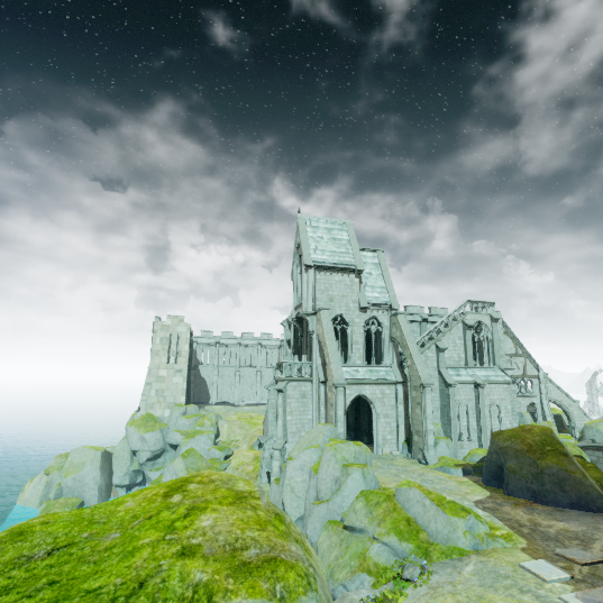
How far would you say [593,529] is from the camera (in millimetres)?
14428

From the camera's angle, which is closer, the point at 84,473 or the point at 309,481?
the point at 309,481

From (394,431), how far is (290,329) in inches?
631

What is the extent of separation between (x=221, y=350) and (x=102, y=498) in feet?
92.9

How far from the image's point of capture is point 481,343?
124 feet

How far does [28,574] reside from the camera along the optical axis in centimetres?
198

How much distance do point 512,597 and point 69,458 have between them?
4584 centimetres

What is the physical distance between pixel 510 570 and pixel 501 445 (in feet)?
35.8

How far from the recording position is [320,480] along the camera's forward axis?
1938 cm

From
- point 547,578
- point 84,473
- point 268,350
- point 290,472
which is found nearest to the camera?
point 547,578

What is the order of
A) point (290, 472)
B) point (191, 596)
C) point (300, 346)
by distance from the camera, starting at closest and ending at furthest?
1. point (191, 596)
2. point (290, 472)
3. point (300, 346)

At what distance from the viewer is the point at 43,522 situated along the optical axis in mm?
2431

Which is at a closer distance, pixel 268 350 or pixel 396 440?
pixel 396 440

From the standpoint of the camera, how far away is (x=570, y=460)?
18.2 m

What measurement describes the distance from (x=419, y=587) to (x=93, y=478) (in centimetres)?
3969

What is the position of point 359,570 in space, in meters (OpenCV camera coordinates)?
(2.31, 10.68, 13.71)

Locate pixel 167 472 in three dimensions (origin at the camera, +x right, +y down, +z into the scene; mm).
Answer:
(-10891, 14197, 29273)

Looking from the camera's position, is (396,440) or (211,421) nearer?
(396,440)

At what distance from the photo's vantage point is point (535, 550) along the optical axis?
12412mm

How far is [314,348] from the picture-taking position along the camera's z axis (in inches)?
1174

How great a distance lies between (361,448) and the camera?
19707mm

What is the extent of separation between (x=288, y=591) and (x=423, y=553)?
47.7 feet

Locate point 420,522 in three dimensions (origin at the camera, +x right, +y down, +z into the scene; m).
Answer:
(4.89, 9.17, 14.30)
